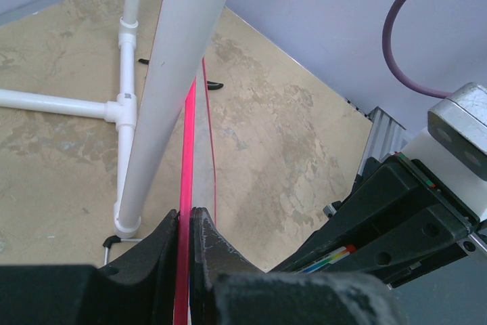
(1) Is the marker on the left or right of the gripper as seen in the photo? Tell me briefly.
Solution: Right!
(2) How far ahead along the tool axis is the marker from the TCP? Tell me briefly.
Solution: Around 0.4 inches to go.
